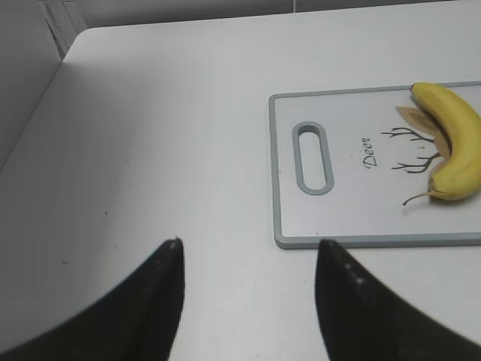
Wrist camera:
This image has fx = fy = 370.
The board located at 353,218: left or right of the hand?
Answer: Hmm, right.
What's the depth to the board located at 353,218?
Answer: It's roughly 368 mm from the lens.
